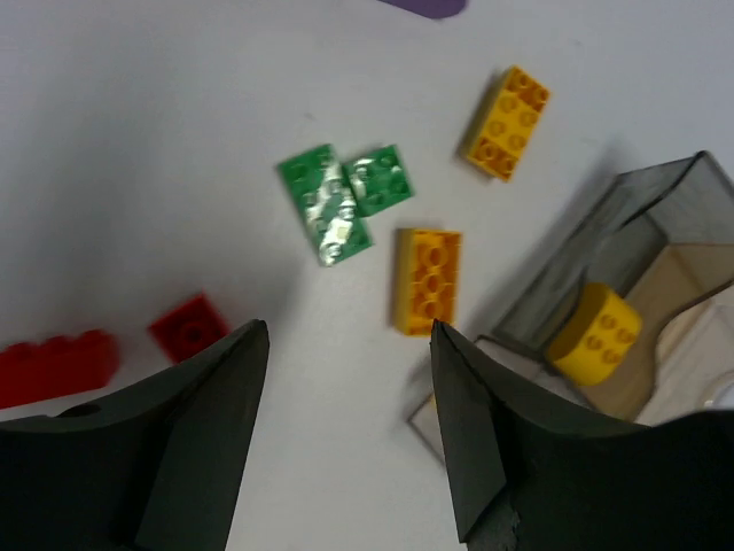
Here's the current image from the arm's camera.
How far ahead of the fingertips, along the gripper's axis, is the small red lego at (195,326) (inches)? Return JSON.
Answer: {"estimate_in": 1.8}
Please say if the small red lego at (195,326) is on the left or right of the tool. Return JSON.
Answer: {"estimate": "left"}
How much do the fingers need to go left or right to get in line with the yellow brick at (429,253) (inches)? Return JSON. Positive means right.
Answer: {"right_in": 1.7}
